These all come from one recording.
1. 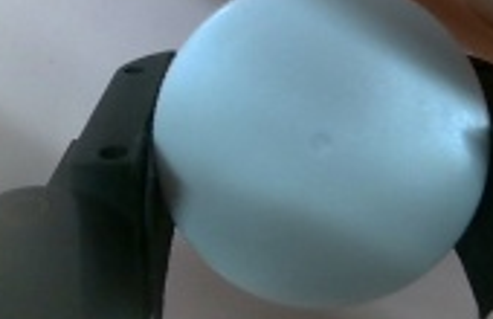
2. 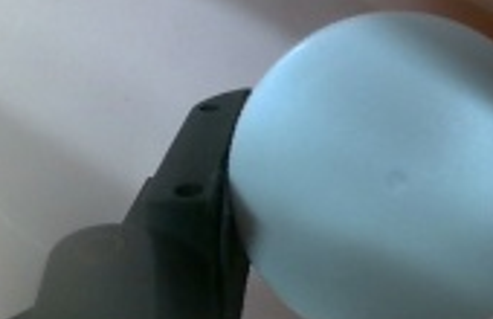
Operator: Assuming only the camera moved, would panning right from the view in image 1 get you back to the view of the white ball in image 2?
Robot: No.
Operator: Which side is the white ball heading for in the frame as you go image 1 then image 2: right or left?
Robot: Right.
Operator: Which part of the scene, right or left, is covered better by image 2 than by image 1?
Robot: Left.
